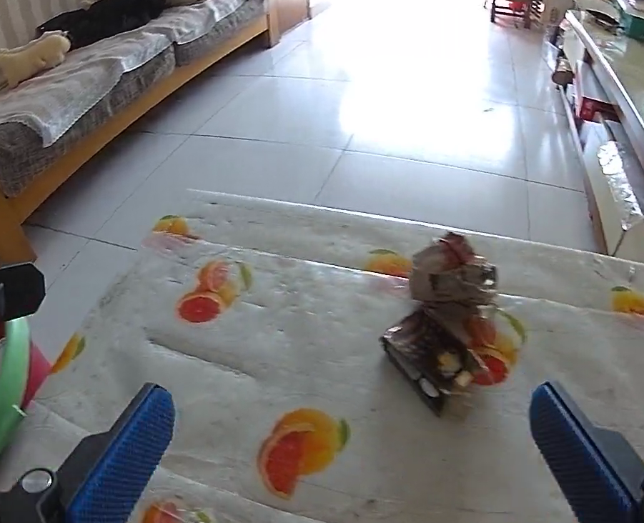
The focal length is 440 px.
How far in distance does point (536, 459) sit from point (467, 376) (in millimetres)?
82

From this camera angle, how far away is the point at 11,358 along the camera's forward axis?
30.3 centimetres

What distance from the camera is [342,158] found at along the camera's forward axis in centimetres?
136.7

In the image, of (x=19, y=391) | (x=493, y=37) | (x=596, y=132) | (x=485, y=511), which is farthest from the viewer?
(x=493, y=37)

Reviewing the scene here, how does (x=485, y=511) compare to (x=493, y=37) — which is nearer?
(x=485, y=511)

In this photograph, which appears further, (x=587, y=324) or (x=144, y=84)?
(x=144, y=84)

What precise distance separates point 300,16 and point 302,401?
2.82 m

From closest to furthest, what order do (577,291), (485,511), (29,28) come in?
(485,511), (577,291), (29,28)

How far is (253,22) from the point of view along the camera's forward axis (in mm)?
1981

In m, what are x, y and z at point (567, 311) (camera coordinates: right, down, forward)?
(0.220, 0.045, 0.349)

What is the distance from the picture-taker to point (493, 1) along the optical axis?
8.662 feet

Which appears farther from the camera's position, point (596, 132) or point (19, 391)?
point (596, 132)

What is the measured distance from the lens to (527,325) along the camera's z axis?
13.57 inches

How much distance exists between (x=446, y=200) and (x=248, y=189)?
1.880 ft

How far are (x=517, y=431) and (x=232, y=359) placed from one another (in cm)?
22.7

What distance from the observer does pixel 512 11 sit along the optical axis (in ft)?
8.85

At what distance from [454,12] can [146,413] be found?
3530 mm

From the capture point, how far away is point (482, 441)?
278mm

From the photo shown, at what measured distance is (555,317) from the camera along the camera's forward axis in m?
0.35

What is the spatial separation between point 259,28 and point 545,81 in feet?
4.95

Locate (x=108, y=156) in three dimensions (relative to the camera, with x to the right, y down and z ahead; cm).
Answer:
(-81.9, -39.5, 150.5)

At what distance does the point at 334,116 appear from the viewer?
5.212 feet

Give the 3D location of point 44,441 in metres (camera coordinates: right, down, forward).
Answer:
(-0.230, 0.146, 0.287)
